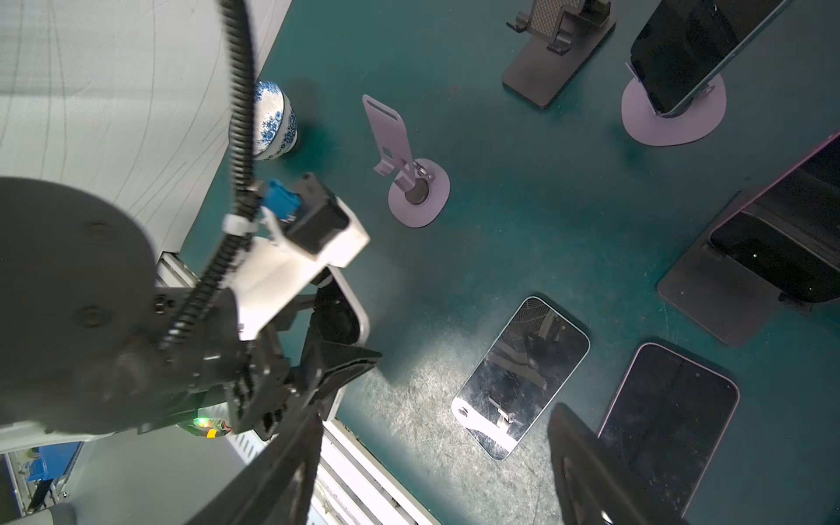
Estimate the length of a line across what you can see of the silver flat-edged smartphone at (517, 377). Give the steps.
Actual span ≈ 14.7 cm
Endpoints: (473, 436), (563, 316)
Span in pixels = √((563 − 473)² + (436 − 316)²) = 150 px
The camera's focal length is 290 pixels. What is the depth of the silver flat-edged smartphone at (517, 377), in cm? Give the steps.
Depth = focal length × actual span / span in pixels = 290 × 14.7 / 150 = 28.4 cm
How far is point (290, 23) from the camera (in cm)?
55.4
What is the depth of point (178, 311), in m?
0.16
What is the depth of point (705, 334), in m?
0.25
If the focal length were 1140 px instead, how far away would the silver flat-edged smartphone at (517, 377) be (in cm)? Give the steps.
Depth = focal length × actual span / span in pixels = 1140 × 14.7 / 150 = 111.7 cm
